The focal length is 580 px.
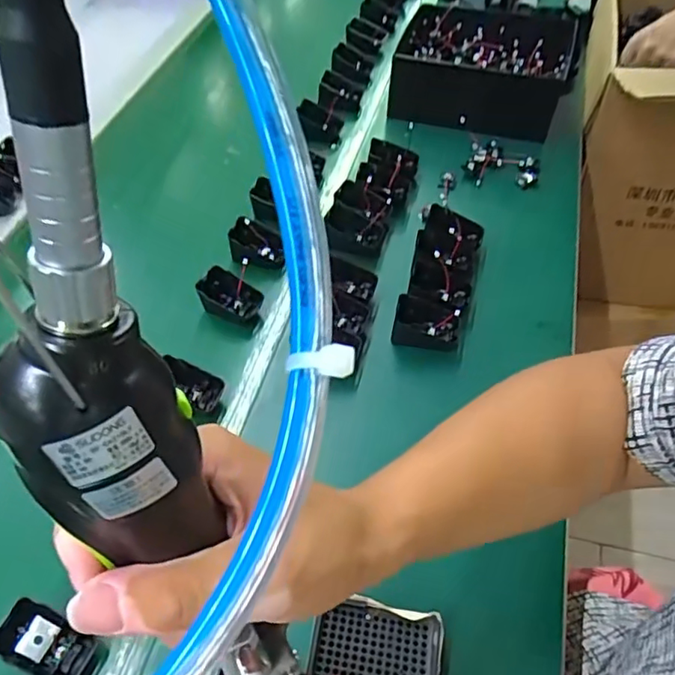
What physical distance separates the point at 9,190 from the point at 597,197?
34.06 inches

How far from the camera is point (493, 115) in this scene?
34.82 inches

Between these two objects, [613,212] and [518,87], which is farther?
[613,212]

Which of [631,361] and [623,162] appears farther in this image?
[623,162]

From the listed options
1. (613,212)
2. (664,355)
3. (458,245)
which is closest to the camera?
(664,355)

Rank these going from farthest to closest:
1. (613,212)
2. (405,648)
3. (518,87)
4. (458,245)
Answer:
(613,212)
(518,87)
(458,245)
(405,648)

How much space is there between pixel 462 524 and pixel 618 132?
78.8cm

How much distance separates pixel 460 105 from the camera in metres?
0.88

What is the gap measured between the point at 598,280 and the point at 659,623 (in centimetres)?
82.4

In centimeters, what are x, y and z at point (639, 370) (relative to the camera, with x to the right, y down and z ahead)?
(17.5, 2.3, 35.0)

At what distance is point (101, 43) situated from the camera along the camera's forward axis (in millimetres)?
1333

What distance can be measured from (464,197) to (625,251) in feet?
1.26

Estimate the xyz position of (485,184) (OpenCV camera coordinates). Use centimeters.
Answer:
(19.2, -19.2, 81.3)

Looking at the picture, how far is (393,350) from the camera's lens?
0.62 meters

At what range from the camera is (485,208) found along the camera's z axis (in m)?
0.81

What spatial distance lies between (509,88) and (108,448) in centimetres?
84.6

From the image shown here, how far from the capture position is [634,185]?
94.6cm

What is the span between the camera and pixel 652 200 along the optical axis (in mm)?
956

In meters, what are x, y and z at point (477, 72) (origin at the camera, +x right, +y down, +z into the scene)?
(0.182, -0.340, 0.839)

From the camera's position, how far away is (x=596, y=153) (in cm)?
92.2

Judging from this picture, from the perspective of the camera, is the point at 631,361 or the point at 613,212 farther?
the point at 613,212

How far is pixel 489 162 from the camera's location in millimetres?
815

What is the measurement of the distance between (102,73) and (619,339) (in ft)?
4.08
